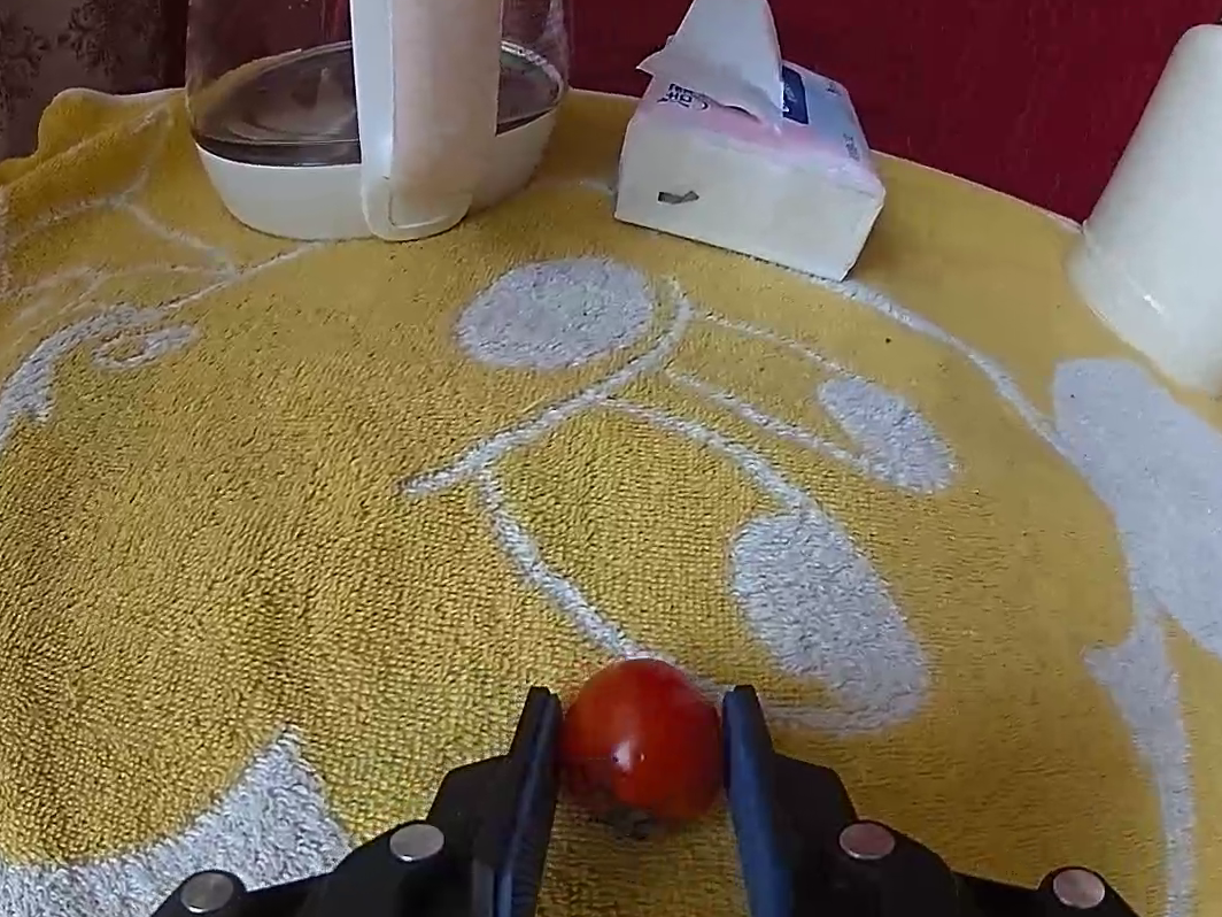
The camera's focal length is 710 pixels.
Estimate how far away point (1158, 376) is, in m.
0.270
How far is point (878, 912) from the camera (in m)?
0.065
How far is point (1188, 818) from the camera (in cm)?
13.2
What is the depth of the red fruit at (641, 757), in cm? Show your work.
Real size ≈ 2.6 cm
Opposite edges: (641, 657), (641, 816)
Size in the image = 816 - 657 = 159 px
Depth = focal length * real size / size in the image = 710 * 2.6 / 159 = 11.6 cm
